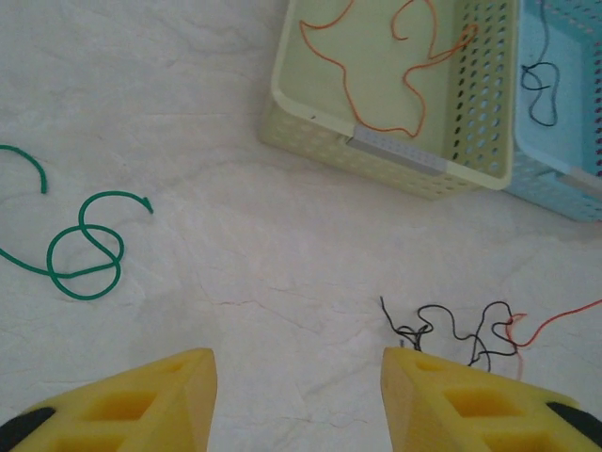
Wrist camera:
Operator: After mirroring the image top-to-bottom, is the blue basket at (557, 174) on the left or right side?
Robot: right
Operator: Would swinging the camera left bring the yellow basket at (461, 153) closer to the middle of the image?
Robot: no
